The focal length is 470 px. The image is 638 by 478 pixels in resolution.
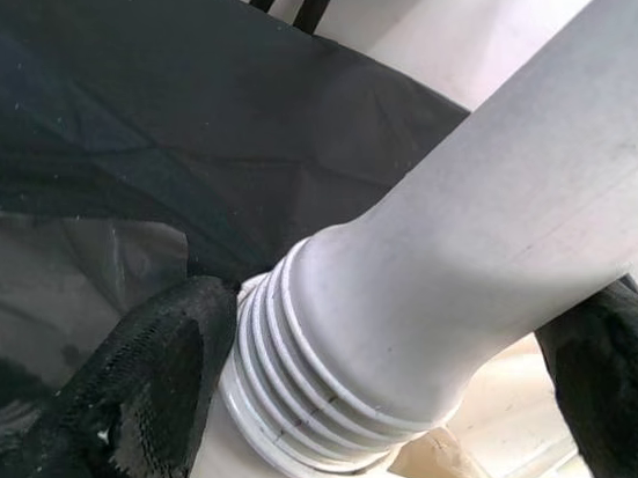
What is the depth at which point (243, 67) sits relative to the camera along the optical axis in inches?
11.67

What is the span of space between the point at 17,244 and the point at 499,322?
0.423 ft

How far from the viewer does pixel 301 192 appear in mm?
254

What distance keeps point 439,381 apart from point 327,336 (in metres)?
0.021

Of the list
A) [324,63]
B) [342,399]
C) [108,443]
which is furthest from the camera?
[324,63]

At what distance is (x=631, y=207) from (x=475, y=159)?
0.072ft

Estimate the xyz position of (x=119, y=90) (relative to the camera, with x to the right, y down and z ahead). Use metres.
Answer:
(-0.086, -0.064, 0.206)

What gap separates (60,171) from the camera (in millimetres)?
160

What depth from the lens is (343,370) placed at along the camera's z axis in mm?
82

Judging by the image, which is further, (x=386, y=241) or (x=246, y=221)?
(x=246, y=221)

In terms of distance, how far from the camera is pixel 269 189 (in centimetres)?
23.7

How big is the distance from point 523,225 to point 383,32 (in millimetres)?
878

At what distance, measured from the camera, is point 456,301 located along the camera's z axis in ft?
0.234

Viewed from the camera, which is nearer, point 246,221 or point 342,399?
point 342,399

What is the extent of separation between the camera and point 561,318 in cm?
7.7

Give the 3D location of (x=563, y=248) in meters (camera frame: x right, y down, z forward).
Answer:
(0.035, 0.001, 0.066)

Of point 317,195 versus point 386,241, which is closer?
point 386,241

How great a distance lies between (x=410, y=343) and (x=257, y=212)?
15.1cm

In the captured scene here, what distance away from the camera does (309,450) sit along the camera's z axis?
9.3 cm

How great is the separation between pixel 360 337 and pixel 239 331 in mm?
27

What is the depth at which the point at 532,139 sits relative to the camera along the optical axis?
0.065 metres

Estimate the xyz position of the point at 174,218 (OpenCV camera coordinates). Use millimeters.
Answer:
(-55, -8, 181)

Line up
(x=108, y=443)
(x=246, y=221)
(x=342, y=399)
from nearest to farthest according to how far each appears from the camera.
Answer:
(x=108, y=443) < (x=342, y=399) < (x=246, y=221)
